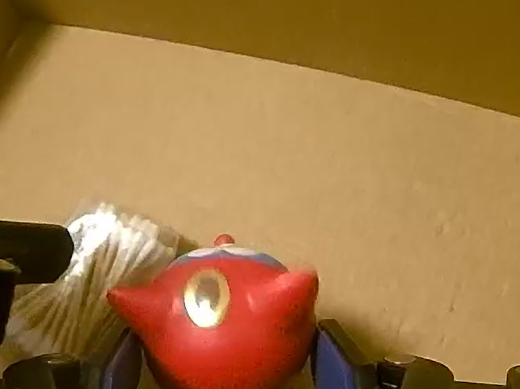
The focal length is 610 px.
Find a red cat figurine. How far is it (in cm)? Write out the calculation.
Pixel: (221, 323)
Endpoints: (151, 369), (311, 271)
Size in pixels = sqrt((311 - 151)**2 + (369 - 271)**2) = 188 px
Actual size ~ 4.0 cm
Depth = focal length * actual size / size in pixels = 610 * 4.0 / 188 = 13.0 cm
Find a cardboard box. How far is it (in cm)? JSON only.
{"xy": [450, 76], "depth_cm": 24.2}
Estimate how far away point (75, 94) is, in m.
0.31
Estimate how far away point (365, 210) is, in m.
0.24
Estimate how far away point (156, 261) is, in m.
0.23
